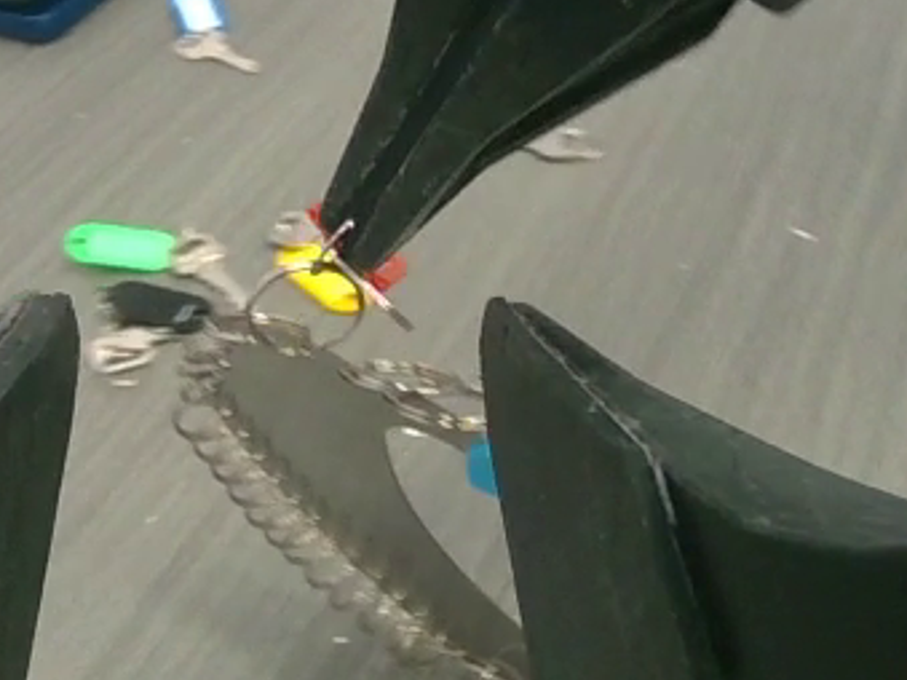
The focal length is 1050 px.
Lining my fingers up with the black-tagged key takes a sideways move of 57 mm left.
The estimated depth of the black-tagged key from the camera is 425 mm.
